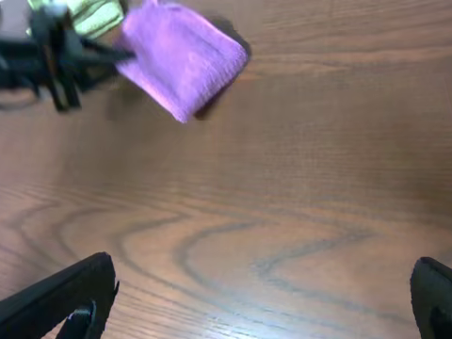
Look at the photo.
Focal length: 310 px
Align with the cloth seen at 190,60: left or right?
left
How far does the arm still need to advance before the fingertips are even with the cloth seen at 190,60?
12.8 inches
Where is the cloth seen at 190,60 vertically relative to where my hand is pointing, in the wrist camera image?
up by 1.4 inches
